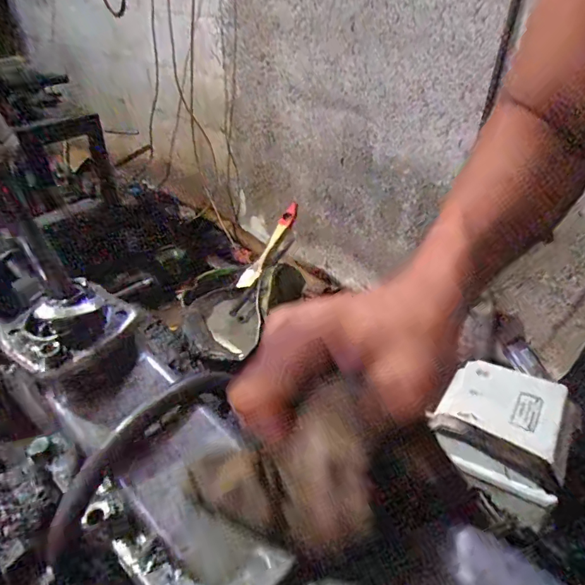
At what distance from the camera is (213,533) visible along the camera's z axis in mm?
198

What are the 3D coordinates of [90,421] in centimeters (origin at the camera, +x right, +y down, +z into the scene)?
(-10.0, 6.3, 22.3)

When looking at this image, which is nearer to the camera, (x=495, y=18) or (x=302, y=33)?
(x=495, y=18)

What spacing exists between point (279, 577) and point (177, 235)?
2000 millimetres

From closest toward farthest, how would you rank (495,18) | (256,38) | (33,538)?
(33,538) < (495,18) < (256,38)

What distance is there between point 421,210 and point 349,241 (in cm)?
31.3

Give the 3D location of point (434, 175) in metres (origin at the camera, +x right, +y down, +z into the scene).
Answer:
(0.402, -0.330, 1.279)

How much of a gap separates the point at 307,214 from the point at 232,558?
148.5cm

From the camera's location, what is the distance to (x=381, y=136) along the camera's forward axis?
1323mm

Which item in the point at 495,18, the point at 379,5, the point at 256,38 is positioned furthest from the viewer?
the point at 256,38

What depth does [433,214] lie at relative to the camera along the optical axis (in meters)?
1.325

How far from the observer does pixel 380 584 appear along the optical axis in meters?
0.189

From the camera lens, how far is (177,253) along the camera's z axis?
1861mm

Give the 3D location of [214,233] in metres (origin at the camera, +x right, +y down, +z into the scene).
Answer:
(-0.379, -0.287, 2.193)

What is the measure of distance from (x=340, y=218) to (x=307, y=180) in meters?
0.177

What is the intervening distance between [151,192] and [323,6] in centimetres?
110.4

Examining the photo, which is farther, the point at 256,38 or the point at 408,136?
the point at 256,38

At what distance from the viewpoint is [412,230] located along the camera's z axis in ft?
4.550

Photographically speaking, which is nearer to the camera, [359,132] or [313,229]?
[359,132]

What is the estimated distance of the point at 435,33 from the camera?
112.1 centimetres

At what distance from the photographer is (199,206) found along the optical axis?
78.41 inches

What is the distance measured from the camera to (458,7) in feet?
3.466

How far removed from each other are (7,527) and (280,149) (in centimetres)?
154.6
